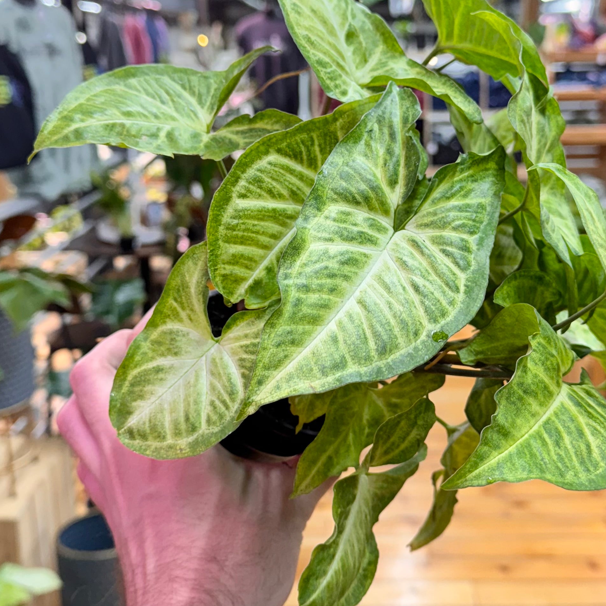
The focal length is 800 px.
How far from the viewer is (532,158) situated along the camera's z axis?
509 mm

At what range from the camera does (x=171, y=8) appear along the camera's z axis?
9089mm

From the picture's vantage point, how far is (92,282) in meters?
3.06

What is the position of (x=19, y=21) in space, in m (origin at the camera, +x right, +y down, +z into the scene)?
(-1.05, -1.05, 3.01)

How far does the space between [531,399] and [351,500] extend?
210 mm

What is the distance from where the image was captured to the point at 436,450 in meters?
3.95

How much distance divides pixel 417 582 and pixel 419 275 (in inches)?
104

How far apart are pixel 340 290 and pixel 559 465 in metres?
0.15

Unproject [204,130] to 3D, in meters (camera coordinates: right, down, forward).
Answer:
(-0.08, -0.13, 0.62)

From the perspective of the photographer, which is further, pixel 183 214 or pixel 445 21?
pixel 183 214

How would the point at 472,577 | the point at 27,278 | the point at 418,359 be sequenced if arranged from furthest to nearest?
the point at 472,577 > the point at 27,278 > the point at 418,359

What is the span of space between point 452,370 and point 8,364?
1.86m

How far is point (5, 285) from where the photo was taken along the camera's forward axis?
209 centimetres

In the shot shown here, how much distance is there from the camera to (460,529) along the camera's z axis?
318 centimetres

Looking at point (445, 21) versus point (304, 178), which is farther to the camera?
point (445, 21)

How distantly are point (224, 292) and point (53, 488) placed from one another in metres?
2.35

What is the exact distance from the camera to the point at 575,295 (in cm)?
57

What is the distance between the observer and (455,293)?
428 mm

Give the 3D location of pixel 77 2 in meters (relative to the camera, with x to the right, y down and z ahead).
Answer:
(-1.05, -1.41, 3.77)

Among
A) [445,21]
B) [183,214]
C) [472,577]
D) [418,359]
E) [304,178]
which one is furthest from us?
[183,214]

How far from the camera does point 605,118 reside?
520cm

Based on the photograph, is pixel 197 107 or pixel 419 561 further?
pixel 419 561

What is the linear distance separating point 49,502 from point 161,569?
6.85 ft
